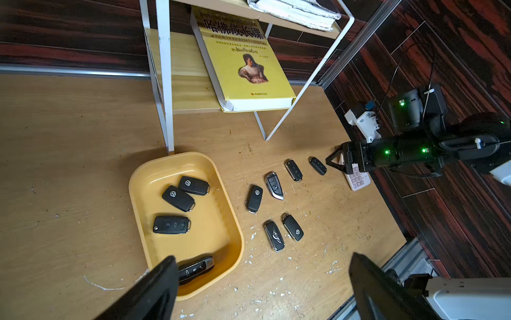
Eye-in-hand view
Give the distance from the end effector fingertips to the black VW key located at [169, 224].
Around 13.4 inches.
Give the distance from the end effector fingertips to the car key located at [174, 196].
Around 14.1 inches.
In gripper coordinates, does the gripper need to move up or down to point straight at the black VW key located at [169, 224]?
Down.
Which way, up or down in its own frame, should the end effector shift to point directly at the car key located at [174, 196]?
Down.
